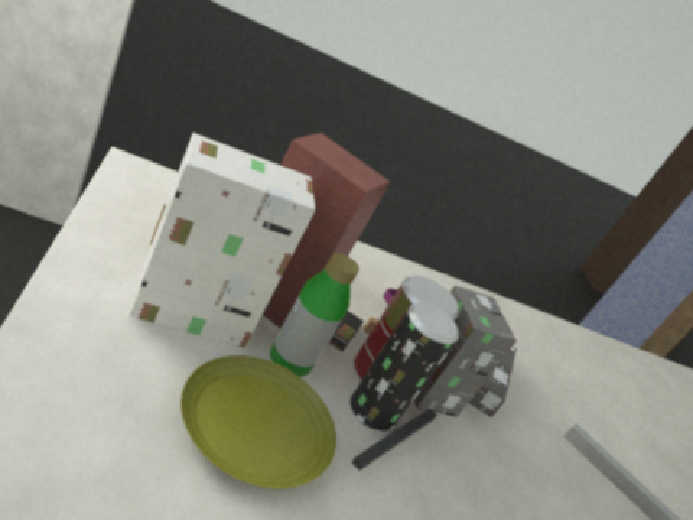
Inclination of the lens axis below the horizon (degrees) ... 29°
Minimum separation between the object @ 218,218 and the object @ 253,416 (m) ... 0.023 meters
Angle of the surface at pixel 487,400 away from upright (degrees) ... 1°
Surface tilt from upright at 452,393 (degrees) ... 0°
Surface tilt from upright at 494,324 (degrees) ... 90°
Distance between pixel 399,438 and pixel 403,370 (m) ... 0.083 meters
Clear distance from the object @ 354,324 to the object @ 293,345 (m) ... 0.035 meters
